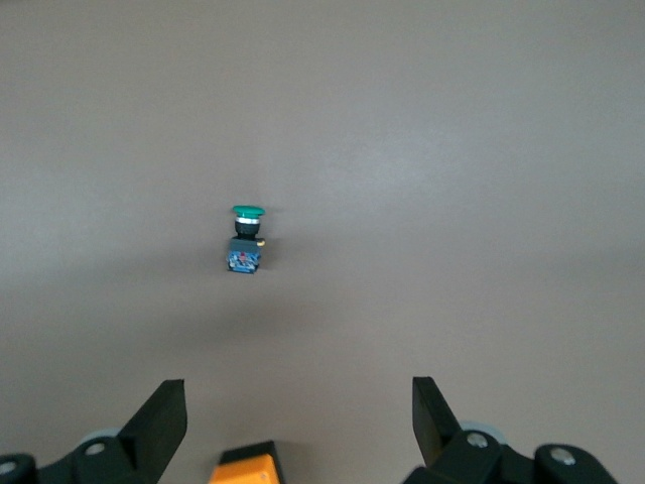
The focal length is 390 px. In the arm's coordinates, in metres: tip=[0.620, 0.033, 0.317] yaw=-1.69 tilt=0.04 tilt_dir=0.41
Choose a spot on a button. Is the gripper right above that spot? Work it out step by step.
Button: pixel (248, 241)
Where the gripper would land: (319, 270)
Gap right in the picture ≈ -0.084 m
Gap up in the picture ≈ 0.039 m
Picture right, in the arm's axes = (cos(yaw), sin(yaw)) = (cos(-1.69), sin(-1.69)) = (-0.119, -0.993)
Picture up, in the arm's axes = (-sin(yaw), cos(yaw)) = (0.993, -0.119)
Move = gap right × picture right + gap up × picture up = -0.084 × (-0.119, -0.993) + 0.039 × (0.993, -0.119) = (0.049, 0.079) m
Target = tip + move = (0.620, 0.033) + (0.049, 0.079) = (0.669, 0.112) m
Length of the move = √(0.049² + 0.079²) = 0.093 m
Lined up (within 0.02 m)? 0.093 ≥ 0.02, so no
